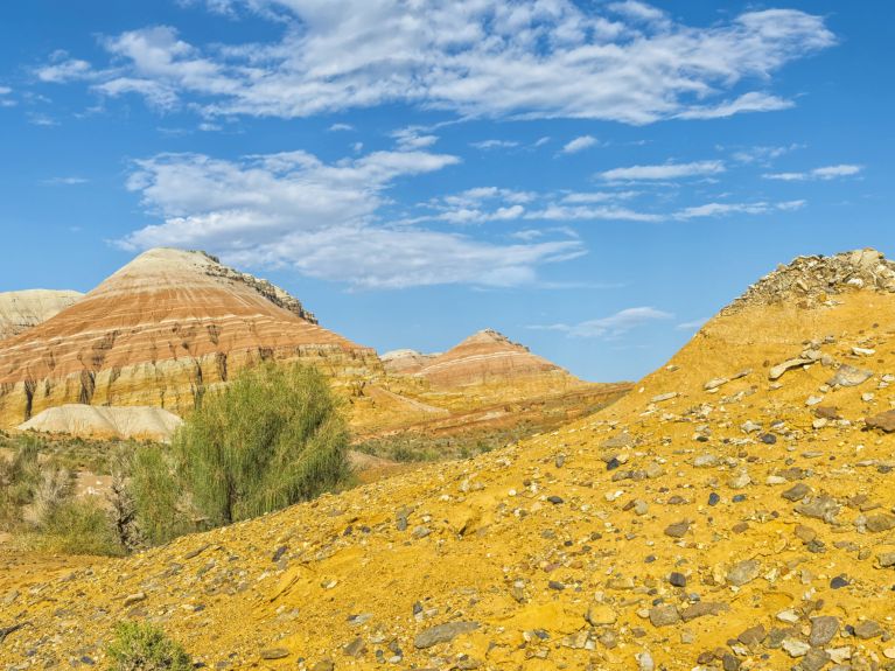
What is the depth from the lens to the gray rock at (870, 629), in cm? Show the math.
Opposite edges: (853, 634), (881, 625)
Actual size parallel to the image plane ≈ 22.5 cm
Apparent size = √((881 − 853)² + (634 − 625)²) = 29 px
Focal length ≈ 750 px
Depth = focal length × actual size / apparent size = 750 × 22.5 / 29 = 581.9 cm
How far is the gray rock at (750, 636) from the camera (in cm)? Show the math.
Opposite edges: (738, 641), (765, 629)
Actual size parallel to the image plane ≈ 24.8 cm
Apparent size = √((765 − 738)² + (641 − 629)²) = 30 px
Depth = focal length × actual size / apparent size = 750 × 24.8 / 30 = 620.0 cm
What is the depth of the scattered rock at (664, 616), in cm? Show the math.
Opposite edges: (648, 615), (680, 615)
Actual size parallel to the image plane ≈ 28.5 cm
Apparent size = 680 − 648 = 32 px
Depth = focal length × actual size / apparent size = 750 × 28.5 / 32 = 668.0 cm
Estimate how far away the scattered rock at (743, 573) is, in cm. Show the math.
Opposite edges: (727, 581), (759, 564)
Actual size parallel to the image plane ≈ 33.7 cm
Apparent size = √((759 − 727)² + (581 − 564)²) = 36 px
Depth = focal length × actual size / apparent size = 750 × 33.7 / 36 = 702.1 cm
